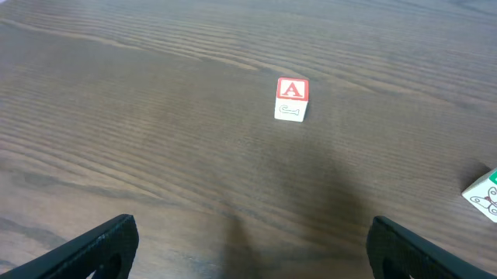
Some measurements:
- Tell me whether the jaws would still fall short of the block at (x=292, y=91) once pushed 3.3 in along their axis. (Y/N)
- Y
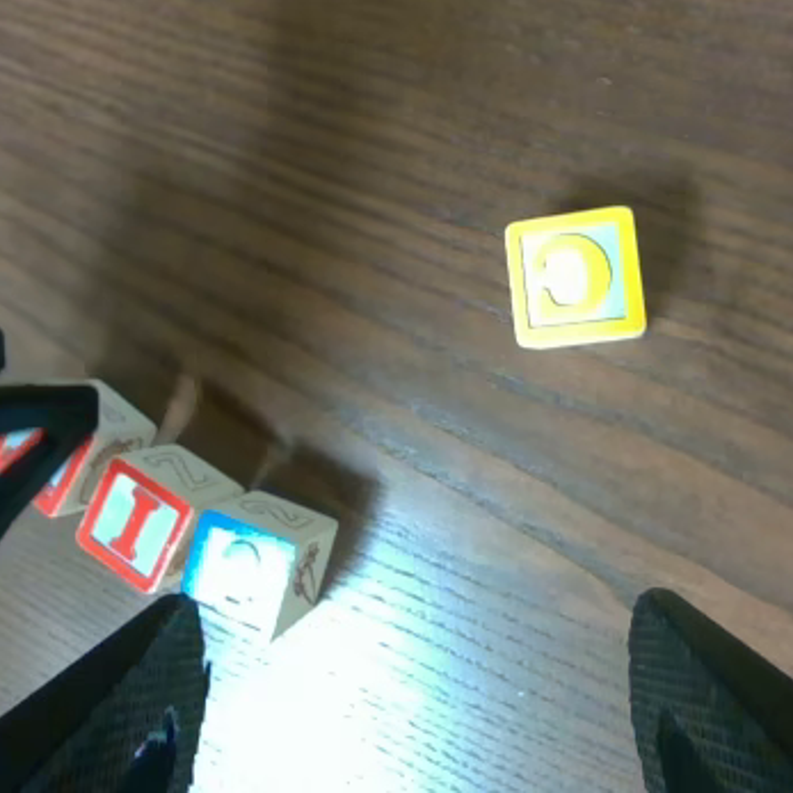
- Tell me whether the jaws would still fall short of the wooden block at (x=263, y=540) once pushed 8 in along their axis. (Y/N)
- N
